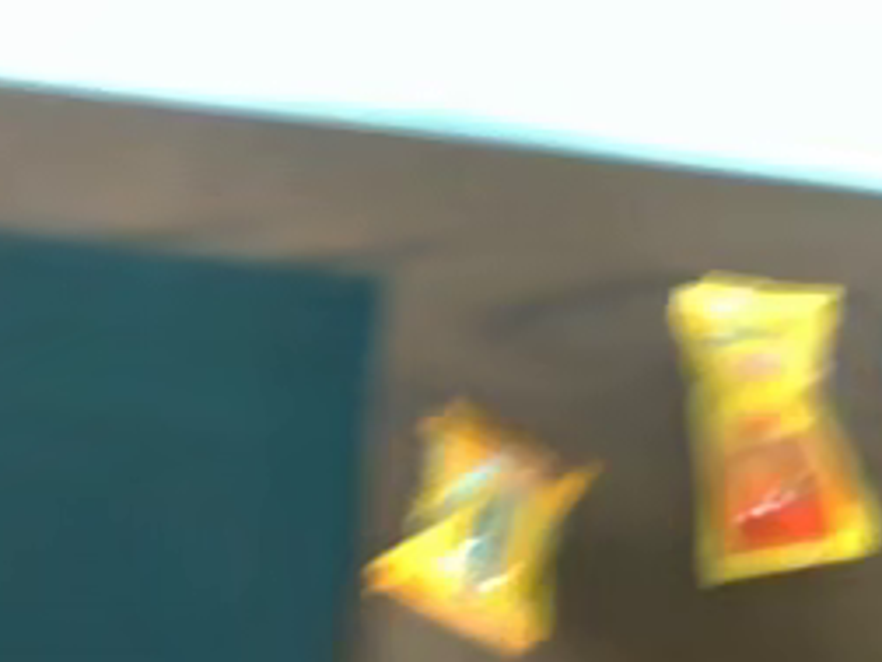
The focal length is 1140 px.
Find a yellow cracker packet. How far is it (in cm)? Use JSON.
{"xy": [460, 572], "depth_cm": 41.4}
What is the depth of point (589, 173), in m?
0.54
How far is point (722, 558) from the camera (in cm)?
45.2
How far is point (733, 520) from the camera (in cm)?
44.9
